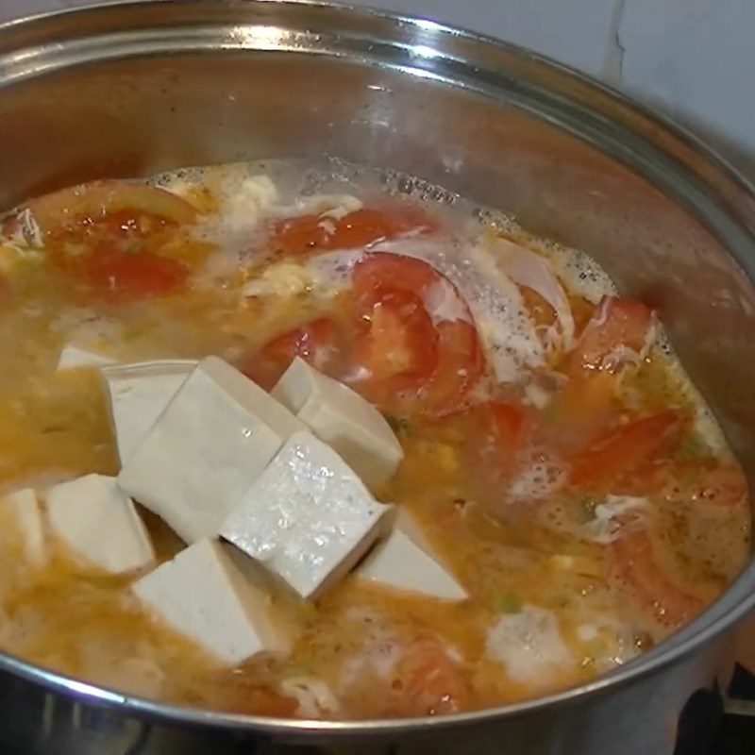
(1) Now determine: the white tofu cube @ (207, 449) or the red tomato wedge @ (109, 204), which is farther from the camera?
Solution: red tomato wedge
